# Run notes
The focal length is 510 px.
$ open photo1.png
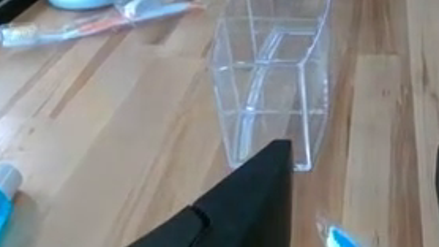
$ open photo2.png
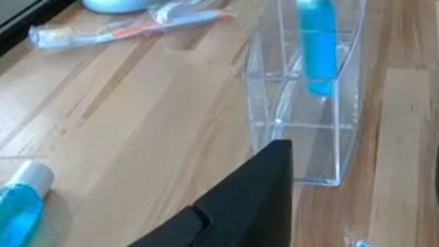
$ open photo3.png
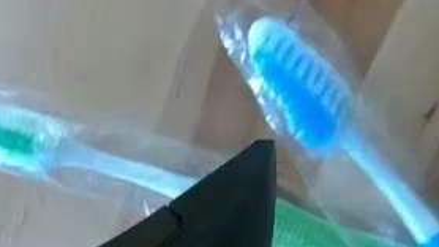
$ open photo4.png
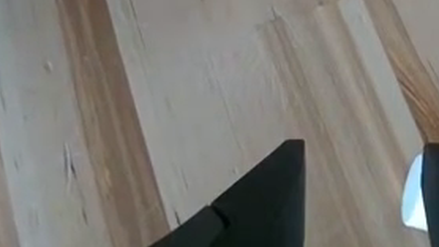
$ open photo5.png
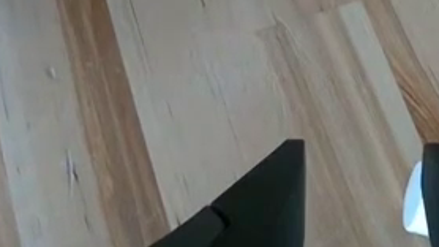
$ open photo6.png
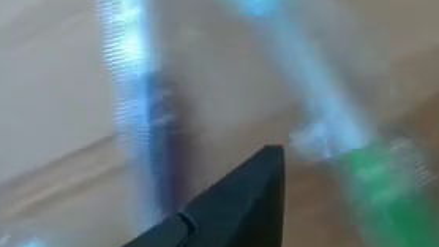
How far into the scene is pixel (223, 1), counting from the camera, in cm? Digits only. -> 12.0
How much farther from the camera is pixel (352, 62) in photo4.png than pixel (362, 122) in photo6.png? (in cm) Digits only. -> 6.6
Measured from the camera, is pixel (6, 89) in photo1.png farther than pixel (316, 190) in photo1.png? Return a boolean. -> true
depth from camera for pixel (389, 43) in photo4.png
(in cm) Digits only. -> 17.8
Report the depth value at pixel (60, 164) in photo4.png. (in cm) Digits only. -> 18.1
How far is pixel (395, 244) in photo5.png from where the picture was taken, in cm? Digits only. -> 16.3
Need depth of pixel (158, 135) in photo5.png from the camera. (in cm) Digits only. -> 18.1
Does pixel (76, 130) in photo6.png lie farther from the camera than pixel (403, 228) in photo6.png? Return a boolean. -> true
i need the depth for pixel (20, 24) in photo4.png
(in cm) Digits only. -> 19.4
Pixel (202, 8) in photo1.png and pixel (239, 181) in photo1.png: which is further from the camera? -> pixel (202, 8) in photo1.png
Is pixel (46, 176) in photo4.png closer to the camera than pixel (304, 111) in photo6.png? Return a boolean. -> false
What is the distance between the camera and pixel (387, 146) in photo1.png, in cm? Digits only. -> 31.8
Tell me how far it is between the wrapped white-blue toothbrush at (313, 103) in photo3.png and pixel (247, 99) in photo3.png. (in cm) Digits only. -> 1.7
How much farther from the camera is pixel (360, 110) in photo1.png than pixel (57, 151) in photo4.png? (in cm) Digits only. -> 16.9
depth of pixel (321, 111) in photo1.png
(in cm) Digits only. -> 35.8
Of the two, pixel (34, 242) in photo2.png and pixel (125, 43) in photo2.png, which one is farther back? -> pixel (125, 43) in photo2.png
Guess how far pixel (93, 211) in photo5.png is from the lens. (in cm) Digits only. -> 17.7
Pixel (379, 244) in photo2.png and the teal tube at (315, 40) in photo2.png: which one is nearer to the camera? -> pixel (379, 244) in photo2.png
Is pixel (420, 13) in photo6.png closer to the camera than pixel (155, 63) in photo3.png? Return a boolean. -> true
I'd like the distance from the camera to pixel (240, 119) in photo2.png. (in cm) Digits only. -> 38.8
